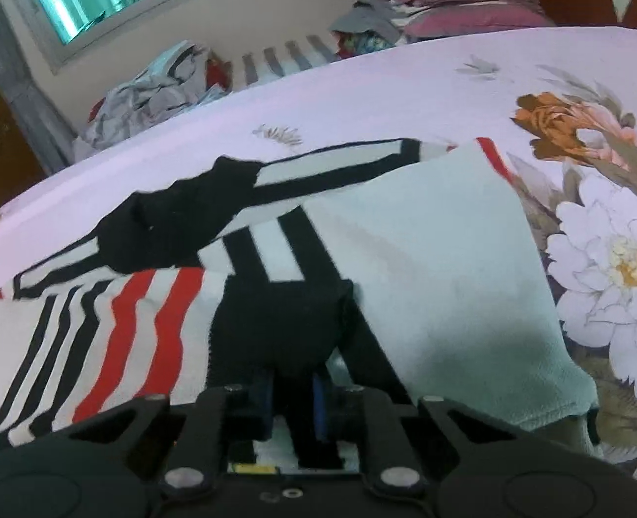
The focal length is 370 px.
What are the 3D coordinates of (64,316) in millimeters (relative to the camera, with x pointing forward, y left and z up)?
(223, 188, -40)

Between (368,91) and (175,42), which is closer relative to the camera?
(368,91)

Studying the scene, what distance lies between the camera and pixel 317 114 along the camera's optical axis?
0.330 meters

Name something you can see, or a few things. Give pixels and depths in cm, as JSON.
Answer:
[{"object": "sweater", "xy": [425, 257], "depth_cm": 18.3}]

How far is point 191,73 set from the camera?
1.170 metres

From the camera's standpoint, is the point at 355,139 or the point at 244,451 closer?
the point at 244,451

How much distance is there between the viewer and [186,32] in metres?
1.370

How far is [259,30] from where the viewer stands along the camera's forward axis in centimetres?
143.1

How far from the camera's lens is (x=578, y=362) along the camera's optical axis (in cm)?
13.9

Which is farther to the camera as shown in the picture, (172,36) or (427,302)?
(172,36)

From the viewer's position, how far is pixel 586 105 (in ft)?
0.837

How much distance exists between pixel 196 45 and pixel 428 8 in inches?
35.76

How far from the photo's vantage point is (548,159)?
0.743ft

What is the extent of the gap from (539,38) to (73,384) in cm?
60.6

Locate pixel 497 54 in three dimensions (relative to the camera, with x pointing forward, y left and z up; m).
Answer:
(0.345, -0.212, 0.243)

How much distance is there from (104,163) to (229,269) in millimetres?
319

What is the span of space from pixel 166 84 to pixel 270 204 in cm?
117.9

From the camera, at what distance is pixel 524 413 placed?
4.72 inches
